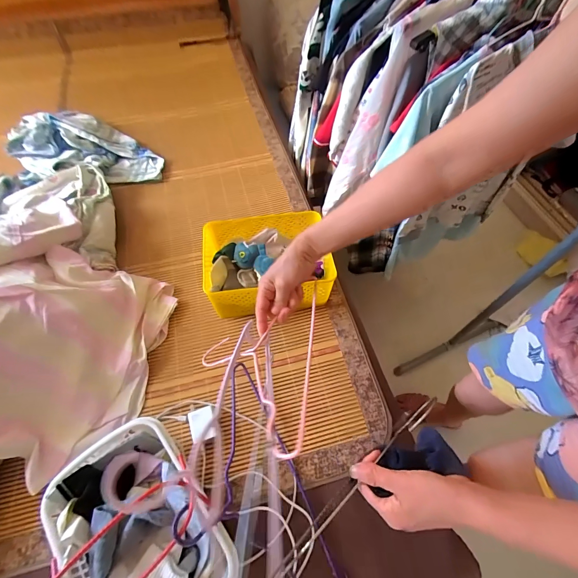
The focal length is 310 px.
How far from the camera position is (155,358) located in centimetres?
66.6

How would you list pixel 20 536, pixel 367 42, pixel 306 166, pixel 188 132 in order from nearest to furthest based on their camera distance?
pixel 20 536
pixel 367 42
pixel 306 166
pixel 188 132

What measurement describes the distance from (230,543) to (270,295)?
33.7cm

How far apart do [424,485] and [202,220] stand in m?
0.78

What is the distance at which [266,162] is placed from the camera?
1.00 metres

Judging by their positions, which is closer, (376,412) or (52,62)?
(376,412)

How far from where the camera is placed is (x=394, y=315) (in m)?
1.39

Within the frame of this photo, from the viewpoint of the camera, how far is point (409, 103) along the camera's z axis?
2.044ft

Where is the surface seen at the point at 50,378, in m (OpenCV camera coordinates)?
(-0.444, 0.168, 0.578)

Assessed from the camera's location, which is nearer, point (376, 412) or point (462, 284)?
point (376, 412)

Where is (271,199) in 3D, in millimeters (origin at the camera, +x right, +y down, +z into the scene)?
(-50, -259, 894)

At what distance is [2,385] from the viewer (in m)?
0.54

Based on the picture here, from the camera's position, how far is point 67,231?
2.248 ft

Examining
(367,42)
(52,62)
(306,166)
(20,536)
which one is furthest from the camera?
(52,62)

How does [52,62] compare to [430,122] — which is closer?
[430,122]

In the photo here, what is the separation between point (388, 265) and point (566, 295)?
0.54m

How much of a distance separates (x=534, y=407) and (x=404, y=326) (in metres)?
0.92

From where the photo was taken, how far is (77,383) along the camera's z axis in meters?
0.60

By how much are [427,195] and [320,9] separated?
602 mm

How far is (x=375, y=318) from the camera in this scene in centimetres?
138.7

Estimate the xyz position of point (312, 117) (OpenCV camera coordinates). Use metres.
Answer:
(0.063, -0.467, 0.842)

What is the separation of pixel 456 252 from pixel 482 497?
1257 mm

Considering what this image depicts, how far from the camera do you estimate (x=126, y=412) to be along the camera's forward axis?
0.60 metres
